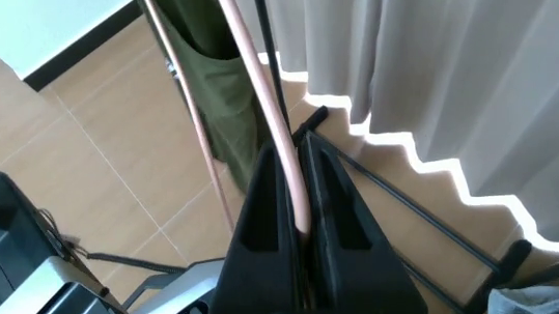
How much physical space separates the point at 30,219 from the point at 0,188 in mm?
79

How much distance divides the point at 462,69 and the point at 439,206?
1.561 feet

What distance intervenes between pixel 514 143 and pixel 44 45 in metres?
1.875

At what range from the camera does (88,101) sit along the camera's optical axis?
4.864 ft

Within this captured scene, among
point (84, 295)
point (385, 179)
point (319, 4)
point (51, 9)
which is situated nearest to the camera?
point (84, 295)

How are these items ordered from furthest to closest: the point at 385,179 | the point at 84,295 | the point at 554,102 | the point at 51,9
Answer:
the point at 51,9, the point at 385,179, the point at 554,102, the point at 84,295

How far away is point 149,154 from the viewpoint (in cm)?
130.4

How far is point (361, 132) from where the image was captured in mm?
1197

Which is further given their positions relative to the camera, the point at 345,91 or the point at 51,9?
the point at 51,9

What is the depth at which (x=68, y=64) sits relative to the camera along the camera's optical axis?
1631 millimetres

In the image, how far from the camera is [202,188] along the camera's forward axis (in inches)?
47.44

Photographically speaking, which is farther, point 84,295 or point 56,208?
point 56,208

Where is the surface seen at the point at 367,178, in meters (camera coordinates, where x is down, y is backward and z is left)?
(0.072, -1.128, -0.291)

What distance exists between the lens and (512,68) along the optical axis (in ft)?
2.106

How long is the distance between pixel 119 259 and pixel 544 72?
1217 millimetres

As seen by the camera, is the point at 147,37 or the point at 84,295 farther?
the point at 147,37

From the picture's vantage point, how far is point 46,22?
4.897 feet

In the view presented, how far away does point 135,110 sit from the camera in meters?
1.412

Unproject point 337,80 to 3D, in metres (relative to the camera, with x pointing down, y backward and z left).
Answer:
(-0.251, -1.117, -0.189)

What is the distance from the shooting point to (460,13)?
633 mm

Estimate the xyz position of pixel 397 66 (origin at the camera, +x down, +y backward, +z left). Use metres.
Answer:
(-0.231, -0.874, -0.302)

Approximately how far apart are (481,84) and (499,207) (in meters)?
0.471

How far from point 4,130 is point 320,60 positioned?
1482 millimetres
